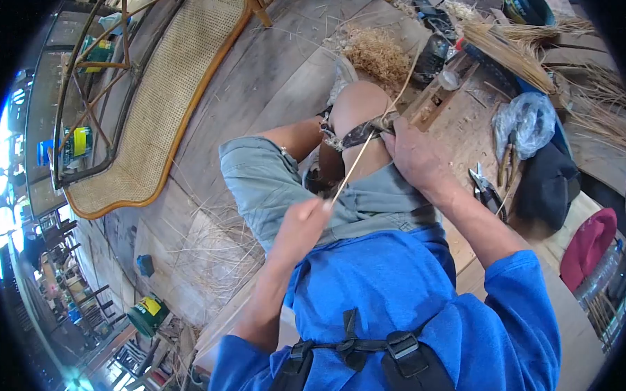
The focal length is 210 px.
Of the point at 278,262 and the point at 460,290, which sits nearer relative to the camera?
the point at 278,262

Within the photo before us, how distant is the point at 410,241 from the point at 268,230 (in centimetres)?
26.3

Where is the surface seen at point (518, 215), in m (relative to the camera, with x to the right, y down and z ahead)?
(0.601, 0.051, 0.401)

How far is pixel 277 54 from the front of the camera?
0.665 m

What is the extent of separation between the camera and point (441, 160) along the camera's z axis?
27.1cm

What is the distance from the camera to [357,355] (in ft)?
0.576

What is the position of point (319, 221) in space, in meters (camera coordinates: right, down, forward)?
(0.009, 0.036, 0.299)

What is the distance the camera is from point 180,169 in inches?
33.73

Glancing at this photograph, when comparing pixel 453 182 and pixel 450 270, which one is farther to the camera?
pixel 450 270

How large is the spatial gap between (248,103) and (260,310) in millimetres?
707

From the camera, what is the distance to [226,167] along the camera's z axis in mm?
421

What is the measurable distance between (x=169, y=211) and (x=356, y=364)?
1.111 metres

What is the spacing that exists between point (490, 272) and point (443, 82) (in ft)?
1.380

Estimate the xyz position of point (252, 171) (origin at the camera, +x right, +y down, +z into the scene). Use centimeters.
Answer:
(-11.9, -4.9, 40.7)

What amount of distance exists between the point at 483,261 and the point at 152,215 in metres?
1.413

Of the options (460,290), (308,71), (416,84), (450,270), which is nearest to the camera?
(450,270)

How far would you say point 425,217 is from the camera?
0.322 meters

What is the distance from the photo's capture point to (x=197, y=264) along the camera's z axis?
3.252 feet

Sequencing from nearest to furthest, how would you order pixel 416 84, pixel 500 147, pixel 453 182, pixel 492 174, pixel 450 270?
pixel 453 182 < pixel 450 270 < pixel 500 147 < pixel 492 174 < pixel 416 84

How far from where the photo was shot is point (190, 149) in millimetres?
823

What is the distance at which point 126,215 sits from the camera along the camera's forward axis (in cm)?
108.3

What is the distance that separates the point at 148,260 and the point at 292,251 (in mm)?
1311

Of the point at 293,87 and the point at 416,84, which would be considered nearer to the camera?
the point at 416,84
